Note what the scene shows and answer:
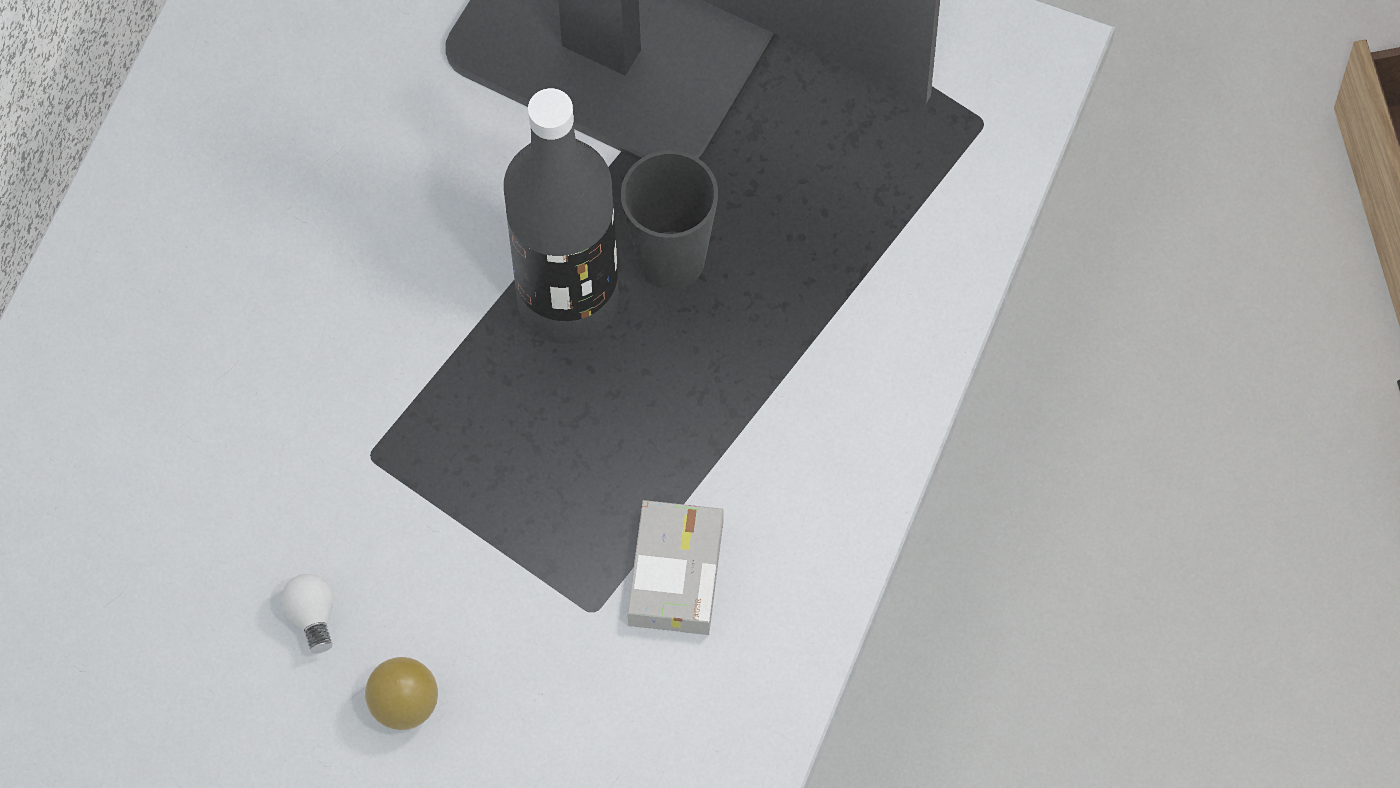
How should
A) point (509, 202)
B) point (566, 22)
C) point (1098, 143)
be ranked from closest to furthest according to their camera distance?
point (509, 202) < point (566, 22) < point (1098, 143)

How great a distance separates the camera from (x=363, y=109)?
2.955 meters

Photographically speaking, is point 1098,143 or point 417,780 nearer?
point 417,780

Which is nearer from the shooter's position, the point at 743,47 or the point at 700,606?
the point at 700,606

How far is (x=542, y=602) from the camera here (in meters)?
2.794

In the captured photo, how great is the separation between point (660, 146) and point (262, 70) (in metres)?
0.313

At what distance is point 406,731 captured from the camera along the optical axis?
2.756 m

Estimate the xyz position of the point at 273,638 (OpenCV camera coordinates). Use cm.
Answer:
(-30.6, 17.5, 278.5)

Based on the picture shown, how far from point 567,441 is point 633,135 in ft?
0.823

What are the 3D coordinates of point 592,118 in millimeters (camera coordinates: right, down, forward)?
(-81, -208, 2939)

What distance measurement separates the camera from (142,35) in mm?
3226

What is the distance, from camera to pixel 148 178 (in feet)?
9.624

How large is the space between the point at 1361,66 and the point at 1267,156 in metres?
0.159

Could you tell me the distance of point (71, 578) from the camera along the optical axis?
2805 mm

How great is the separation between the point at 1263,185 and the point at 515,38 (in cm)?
98.7

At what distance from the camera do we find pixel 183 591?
280.0 centimetres

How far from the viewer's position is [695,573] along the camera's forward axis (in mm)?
2773

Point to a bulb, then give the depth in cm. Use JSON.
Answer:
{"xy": [309, 609], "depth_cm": 275.9}

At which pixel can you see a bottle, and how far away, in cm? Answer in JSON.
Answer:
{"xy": [561, 227], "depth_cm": 270.1}
